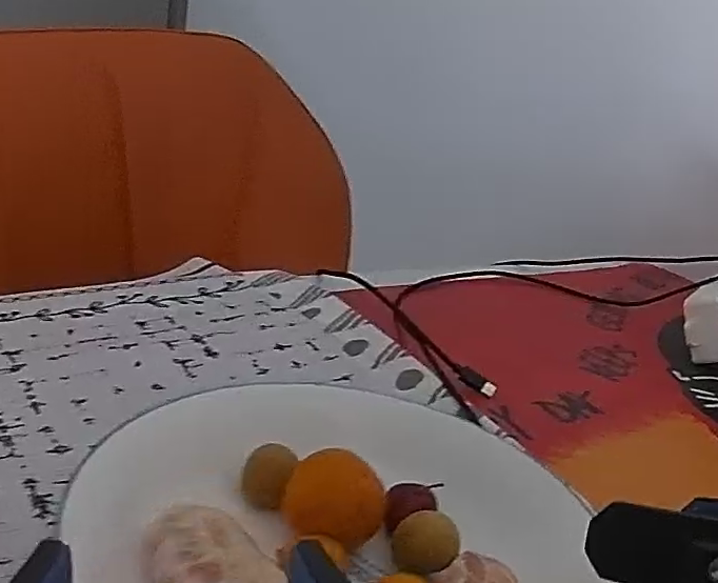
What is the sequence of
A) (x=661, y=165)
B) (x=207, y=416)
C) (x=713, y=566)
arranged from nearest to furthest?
(x=713, y=566)
(x=207, y=416)
(x=661, y=165)

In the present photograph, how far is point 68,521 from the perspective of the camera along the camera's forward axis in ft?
0.79

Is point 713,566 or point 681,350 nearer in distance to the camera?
point 713,566

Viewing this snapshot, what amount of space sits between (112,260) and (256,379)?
0.39 metres

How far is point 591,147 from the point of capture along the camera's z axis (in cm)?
94.1

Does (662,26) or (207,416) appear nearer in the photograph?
(207,416)

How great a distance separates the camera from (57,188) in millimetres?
698

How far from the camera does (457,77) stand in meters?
1.10

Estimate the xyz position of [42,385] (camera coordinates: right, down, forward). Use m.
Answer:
(-0.159, 0.047, 0.371)

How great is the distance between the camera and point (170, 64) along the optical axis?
0.80m

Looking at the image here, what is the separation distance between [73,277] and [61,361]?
1.135ft

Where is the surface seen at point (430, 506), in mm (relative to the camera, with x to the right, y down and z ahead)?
(31, 87, 315)

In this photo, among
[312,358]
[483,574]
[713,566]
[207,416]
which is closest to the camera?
[713,566]

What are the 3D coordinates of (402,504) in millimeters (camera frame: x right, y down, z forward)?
(20, 86, 312)

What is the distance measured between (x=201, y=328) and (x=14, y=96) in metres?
0.36

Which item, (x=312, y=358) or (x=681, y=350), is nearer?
(x=312, y=358)

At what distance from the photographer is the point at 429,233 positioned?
3.927ft

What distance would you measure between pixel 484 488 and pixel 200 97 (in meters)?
0.61

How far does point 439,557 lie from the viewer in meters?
0.28

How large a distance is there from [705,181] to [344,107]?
2.203 ft

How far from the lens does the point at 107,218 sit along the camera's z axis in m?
0.76

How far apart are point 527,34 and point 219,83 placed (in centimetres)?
43.1

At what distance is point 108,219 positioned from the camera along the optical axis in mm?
758
